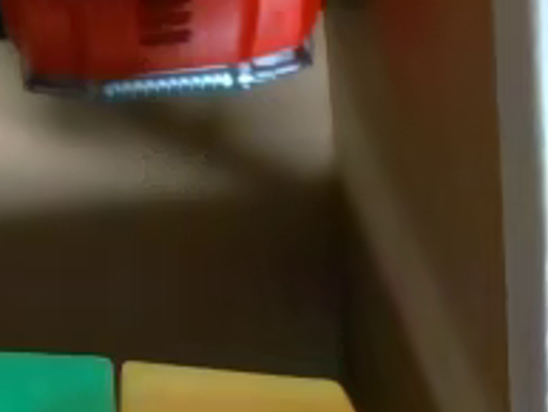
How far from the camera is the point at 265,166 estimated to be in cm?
20.3

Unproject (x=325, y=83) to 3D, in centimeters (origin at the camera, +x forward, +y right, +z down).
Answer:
(20.2, 1.0, -2.6)

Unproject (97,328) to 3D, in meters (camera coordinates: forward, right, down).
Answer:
(0.204, -0.040, 0.027)

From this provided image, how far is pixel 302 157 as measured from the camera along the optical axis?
204 mm

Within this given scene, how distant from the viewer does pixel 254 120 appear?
0.200 metres

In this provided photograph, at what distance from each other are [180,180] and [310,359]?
0.168 feet

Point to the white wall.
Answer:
(521, 120)

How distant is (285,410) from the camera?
0.094 m

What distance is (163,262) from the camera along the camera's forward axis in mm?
203

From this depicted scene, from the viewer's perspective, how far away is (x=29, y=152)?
193mm

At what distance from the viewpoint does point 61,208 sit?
197mm

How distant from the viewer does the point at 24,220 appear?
0.196 meters
